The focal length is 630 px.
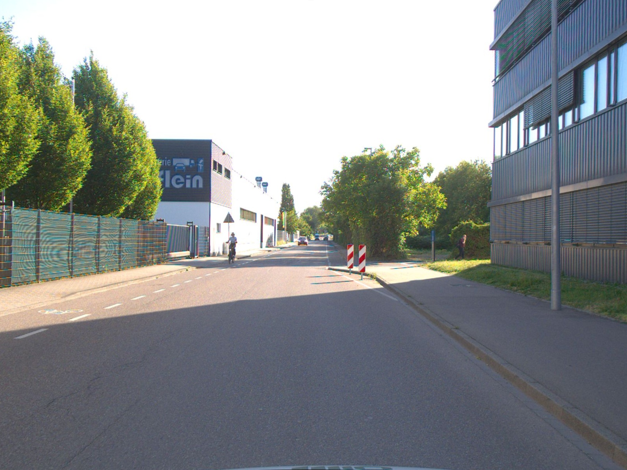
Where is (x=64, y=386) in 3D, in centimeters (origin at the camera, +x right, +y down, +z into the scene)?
(-257, 149, 652)

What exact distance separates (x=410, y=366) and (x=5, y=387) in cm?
458

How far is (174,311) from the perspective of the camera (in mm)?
13050

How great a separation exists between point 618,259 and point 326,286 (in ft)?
28.3

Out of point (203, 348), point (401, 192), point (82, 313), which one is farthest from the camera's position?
point (401, 192)

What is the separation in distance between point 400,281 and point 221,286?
630 centimetres

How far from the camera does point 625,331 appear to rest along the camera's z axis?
391 inches

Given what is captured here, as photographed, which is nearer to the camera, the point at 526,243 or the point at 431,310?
the point at 431,310

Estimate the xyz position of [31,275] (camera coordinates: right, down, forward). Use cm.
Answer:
(-816, 113, 1824)

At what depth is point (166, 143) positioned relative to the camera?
46.4 m

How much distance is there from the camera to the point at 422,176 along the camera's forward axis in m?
50.5

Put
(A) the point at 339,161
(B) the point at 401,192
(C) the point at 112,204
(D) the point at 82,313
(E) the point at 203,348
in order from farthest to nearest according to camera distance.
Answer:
1. (A) the point at 339,161
2. (B) the point at 401,192
3. (C) the point at 112,204
4. (D) the point at 82,313
5. (E) the point at 203,348

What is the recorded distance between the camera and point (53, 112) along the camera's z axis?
20.5 metres

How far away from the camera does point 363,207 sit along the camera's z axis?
4800 centimetres

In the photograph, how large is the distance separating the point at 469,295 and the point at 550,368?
935 centimetres

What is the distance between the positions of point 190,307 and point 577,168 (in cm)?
1254

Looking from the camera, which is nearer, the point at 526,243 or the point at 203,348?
the point at 203,348

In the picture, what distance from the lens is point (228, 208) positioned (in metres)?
55.3

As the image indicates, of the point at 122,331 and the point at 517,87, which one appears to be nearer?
the point at 122,331

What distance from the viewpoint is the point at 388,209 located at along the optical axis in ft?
153

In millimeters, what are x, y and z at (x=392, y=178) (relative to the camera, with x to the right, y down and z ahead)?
(5782, -3970, 46506)

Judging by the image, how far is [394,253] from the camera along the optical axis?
1823 inches

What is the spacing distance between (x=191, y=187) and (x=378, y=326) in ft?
121
